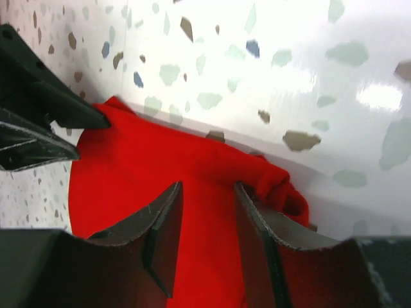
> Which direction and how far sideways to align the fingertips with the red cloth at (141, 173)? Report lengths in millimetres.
left: 57 millimetres
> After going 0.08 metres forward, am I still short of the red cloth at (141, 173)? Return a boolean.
false
